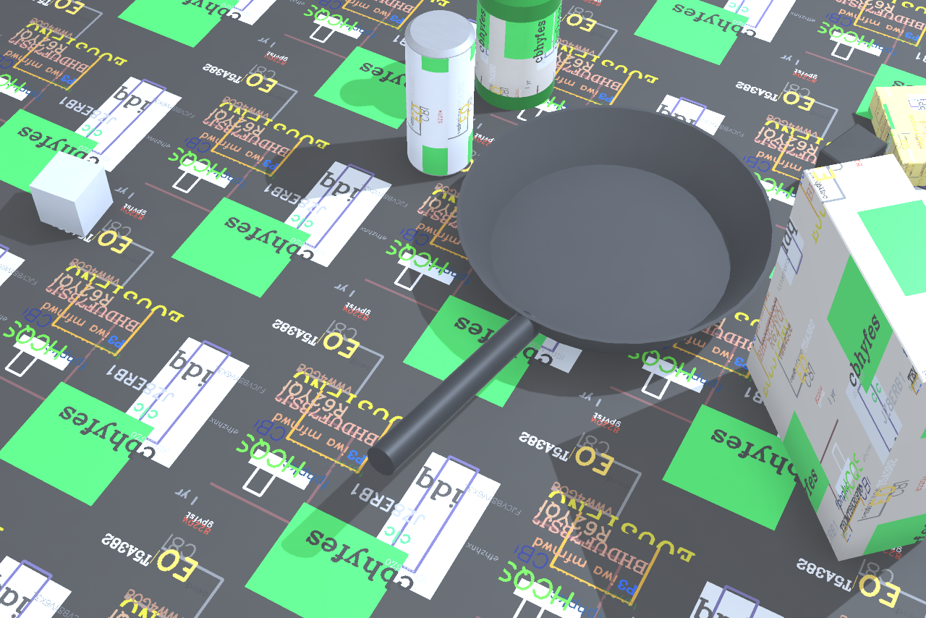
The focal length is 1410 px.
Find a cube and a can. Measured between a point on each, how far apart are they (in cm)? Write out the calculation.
Cube: at (71, 193), depth ≈ 107.3 cm
Can: at (440, 92), depth ≈ 106.8 cm
Gap across the image ≈ 29.0 cm
Depth gap = 107.3 − 106.8 = 0.5 cm
Straight-line distance = √(gap across the image² + depth gap²) = √(29.0² + 0.5²) = 29.0 cm
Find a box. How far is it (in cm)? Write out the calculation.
Position in the image: (851, 352)
Opposite edges: (835, 164), (835, 555)
Size in pixels = 555 − 164 = 391 px
Real size ≈ 26.0 cm
Depth = focal length × real size / size in pixels = 1410 × 26.0 / 391 = 93.8 cm
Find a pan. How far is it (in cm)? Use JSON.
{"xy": [599, 244], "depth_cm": 109.8}
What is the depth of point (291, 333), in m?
1.04
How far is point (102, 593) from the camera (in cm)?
91.3
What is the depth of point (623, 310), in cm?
105.8
